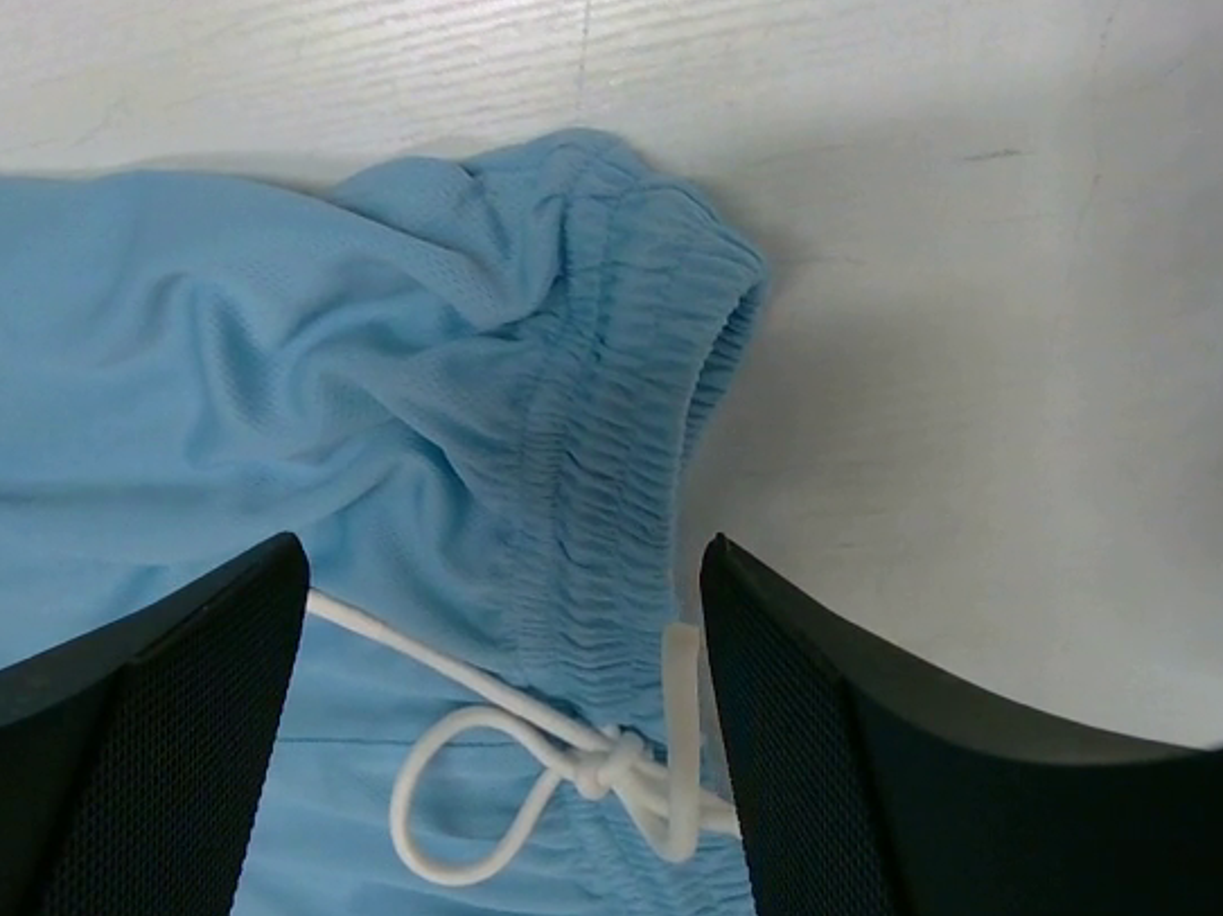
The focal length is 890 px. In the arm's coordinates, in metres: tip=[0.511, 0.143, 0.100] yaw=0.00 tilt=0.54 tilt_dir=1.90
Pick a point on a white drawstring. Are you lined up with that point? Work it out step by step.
White drawstring: at (610, 759)
Going straight down, the gripper lands at: (556, 444)
Offset right in the image ≈ 0.015 m
Offset up in the image ≈ -0.087 m
Image right, in the arm's axes = (cos(yaw), sin(yaw)) = (cos(0.00), sin(0.00)) = (1.000, 0.000)
Image up, in the arm's axes = (-sin(yaw), cos(yaw)) = (0.000, 1.000)
Move = offset right * image right + offset up * image up = 0.015 * (1.000, 0.000) + (-0.087) * (0.000, 1.000) = (0.015, -0.087) m
New position = tip + move = (0.511, 0.143) + (0.015, -0.087) = (0.526, 0.056) m
Length of the move = sqrt(0.015^2 + (-0.087)^2) = 0.088 m
Lined up (within 0.02 m)? 0.088 >= 0.02, so no
